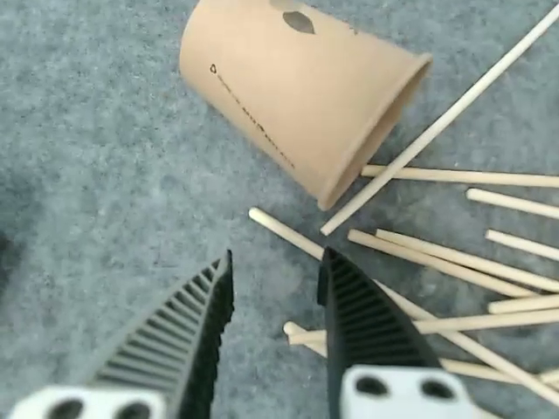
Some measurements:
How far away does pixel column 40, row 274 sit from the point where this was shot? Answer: Roughly 7.0 inches.
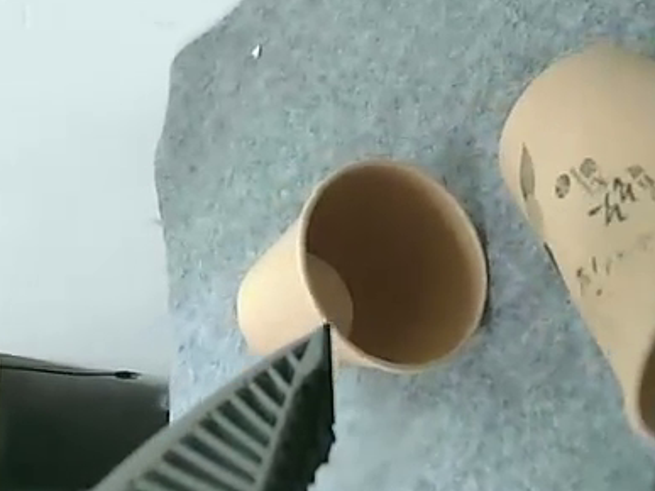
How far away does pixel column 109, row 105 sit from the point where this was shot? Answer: Roughly 28.4 inches.
